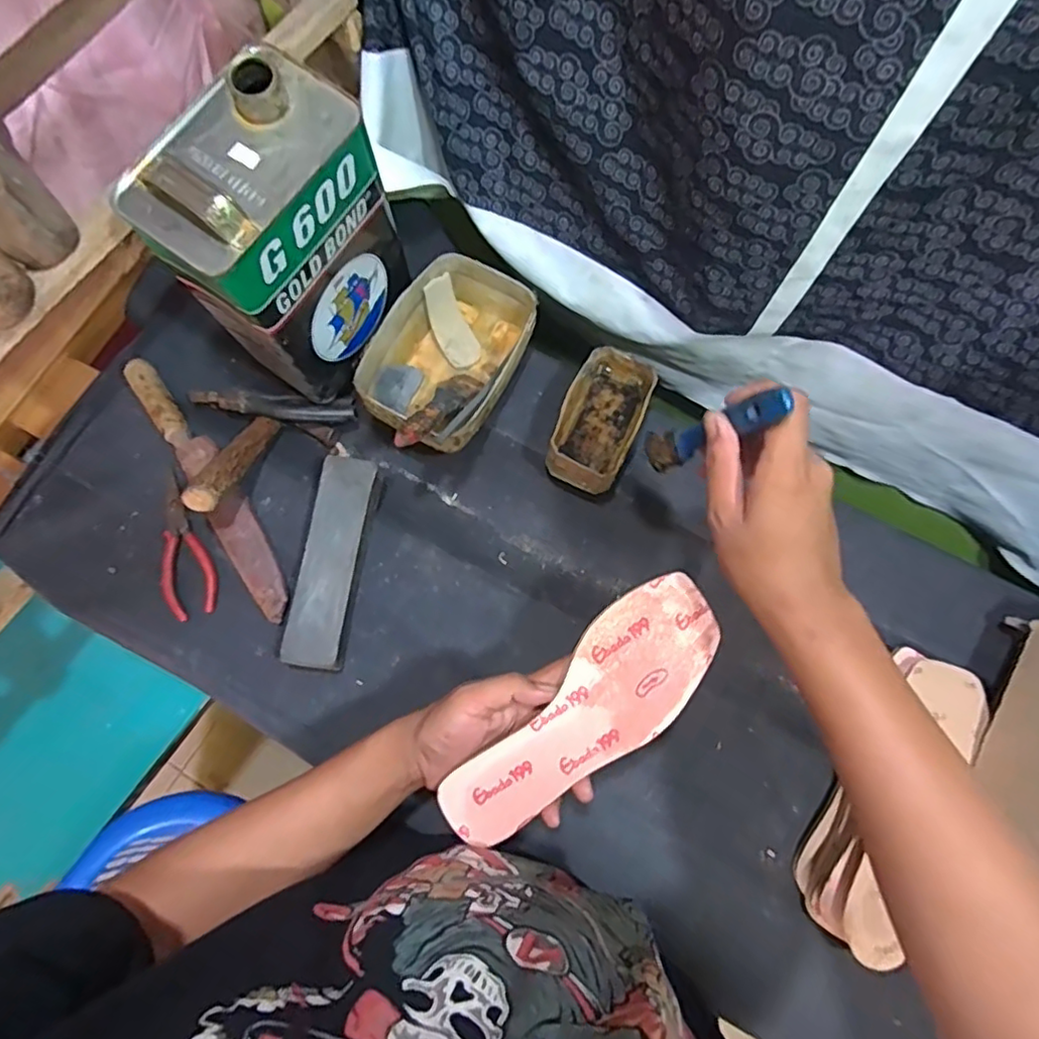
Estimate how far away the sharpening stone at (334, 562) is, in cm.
58.5
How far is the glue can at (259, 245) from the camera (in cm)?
53.0
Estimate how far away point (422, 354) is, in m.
0.566
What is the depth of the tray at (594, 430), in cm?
60.5
